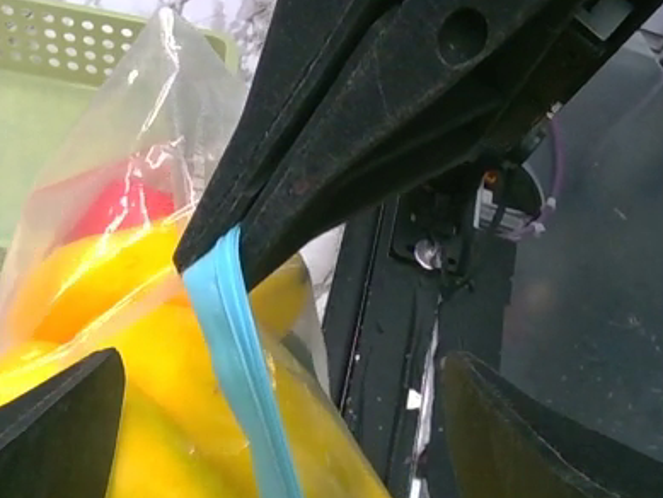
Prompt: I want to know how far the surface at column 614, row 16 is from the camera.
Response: Approx. 132mm.

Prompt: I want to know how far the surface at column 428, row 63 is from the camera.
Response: Approx. 115mm.

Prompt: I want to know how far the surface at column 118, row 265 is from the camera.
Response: Approx. 169mm.

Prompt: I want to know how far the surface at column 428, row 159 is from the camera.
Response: Approx. 162mm.

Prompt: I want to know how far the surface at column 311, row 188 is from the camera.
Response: Approx. 132mm.

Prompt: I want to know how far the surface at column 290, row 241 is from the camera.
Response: Approx. 147mm.

